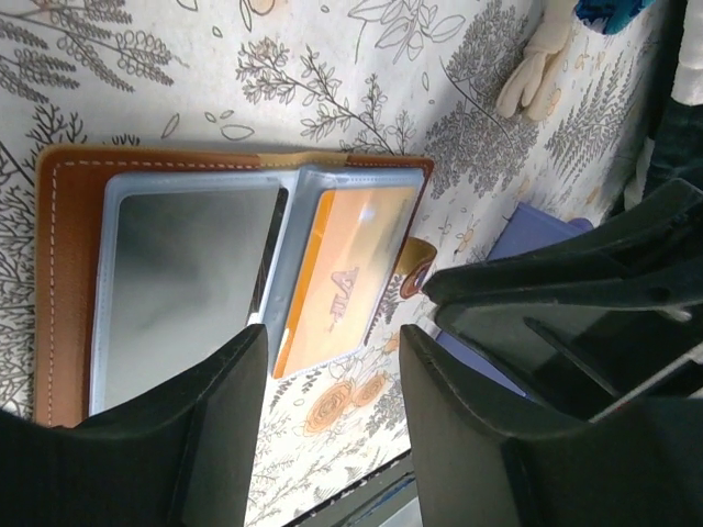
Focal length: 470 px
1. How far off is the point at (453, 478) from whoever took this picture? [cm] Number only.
8.0
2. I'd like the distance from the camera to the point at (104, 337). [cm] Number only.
13.1
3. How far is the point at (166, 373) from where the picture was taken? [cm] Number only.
15.5
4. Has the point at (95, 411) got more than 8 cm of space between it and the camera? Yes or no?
yes
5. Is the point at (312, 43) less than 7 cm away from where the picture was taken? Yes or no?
no
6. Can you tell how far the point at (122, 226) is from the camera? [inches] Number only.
4.6
